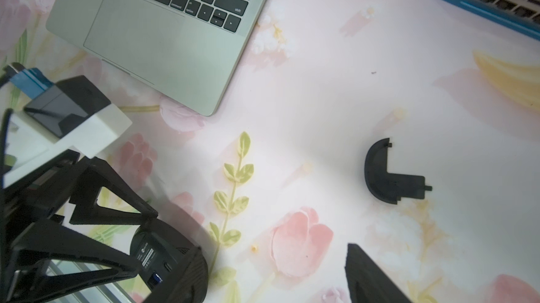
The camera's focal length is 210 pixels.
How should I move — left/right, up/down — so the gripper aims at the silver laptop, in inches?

5.5 to the left / 3.9 up

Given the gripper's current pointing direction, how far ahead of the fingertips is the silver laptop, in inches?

9.1

